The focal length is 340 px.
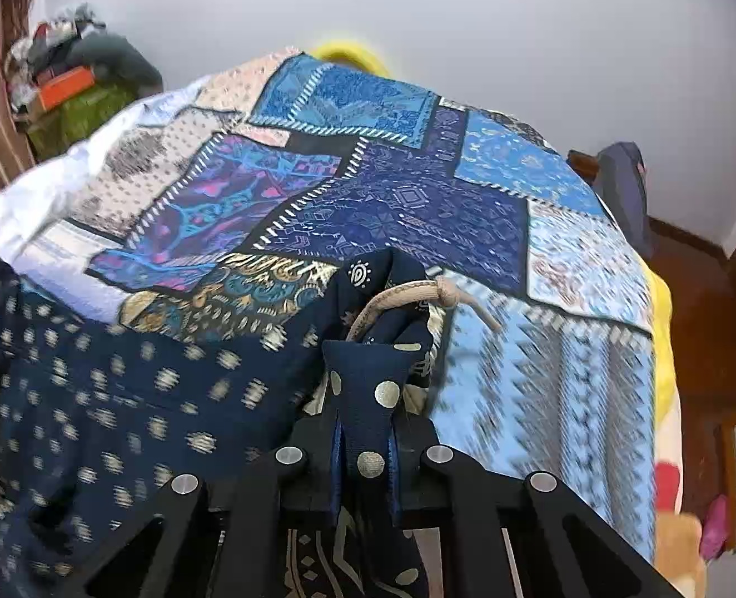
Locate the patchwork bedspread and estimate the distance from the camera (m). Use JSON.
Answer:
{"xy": [413, 201], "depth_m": 0.292}

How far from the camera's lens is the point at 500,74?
95.7 centimetres

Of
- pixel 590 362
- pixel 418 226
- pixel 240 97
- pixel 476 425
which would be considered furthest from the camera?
pixel 240 97

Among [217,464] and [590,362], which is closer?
[217,464]

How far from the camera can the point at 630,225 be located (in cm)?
94.3

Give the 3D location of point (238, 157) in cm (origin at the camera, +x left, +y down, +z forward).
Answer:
(17.2, -18.9, 40.4)

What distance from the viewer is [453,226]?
10.97 inches

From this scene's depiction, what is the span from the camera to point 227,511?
0.060 meters

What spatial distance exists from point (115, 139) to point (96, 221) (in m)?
0.250

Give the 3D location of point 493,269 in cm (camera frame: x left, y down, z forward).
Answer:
(-9.8, -2.3, 25.3)

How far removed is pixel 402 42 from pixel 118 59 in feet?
3.835

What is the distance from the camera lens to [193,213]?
0.348 meters

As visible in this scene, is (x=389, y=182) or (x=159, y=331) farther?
(x=389, y=182)

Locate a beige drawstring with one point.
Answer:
(413, 292)

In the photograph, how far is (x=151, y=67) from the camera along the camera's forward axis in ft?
3.349

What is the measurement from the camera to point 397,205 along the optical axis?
0.284 metres

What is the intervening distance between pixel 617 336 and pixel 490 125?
0.336 metres

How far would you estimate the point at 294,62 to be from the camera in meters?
0.456

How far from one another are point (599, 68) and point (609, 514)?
1.355 meters
